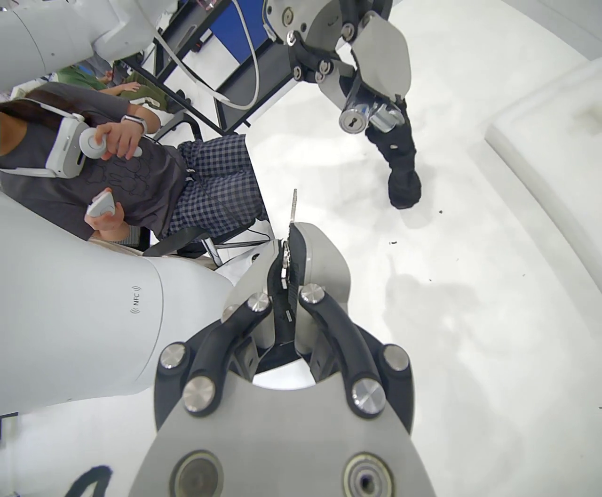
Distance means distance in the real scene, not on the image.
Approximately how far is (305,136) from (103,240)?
2.275ft

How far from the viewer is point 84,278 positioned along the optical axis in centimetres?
26.9

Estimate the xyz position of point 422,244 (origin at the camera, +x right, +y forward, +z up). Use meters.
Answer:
(0.208, 0.342, -0.007)

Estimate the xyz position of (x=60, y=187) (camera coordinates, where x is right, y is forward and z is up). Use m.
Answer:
(-0.606, 0.571, 0.141)

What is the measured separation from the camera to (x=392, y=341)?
33.4cm

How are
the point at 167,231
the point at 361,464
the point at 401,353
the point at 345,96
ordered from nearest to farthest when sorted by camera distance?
the point at 361,464
the point at 401,353
the point at 345,96
the point at 167,231

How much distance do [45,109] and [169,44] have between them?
63.8cm

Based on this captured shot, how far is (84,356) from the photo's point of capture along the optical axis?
0.249m

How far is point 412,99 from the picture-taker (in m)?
0.399

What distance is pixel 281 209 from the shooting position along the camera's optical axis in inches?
20.00

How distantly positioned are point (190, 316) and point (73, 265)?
0.167 metres

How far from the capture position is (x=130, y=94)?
181.0 cm

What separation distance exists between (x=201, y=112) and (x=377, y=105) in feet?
7.430

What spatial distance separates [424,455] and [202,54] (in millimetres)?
3242

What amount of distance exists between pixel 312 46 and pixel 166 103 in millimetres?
2572

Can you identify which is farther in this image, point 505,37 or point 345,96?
point 505,37

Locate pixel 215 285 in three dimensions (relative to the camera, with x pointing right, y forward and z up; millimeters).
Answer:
(-142, 432, -88)

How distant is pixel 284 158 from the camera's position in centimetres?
53.7

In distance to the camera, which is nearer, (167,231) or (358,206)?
(358,206)

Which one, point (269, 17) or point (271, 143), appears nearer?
point (269, 17)

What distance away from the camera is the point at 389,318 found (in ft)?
1.130

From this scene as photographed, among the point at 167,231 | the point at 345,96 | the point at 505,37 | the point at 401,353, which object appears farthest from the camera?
the point at 167,231

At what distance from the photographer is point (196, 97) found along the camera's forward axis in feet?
6.886
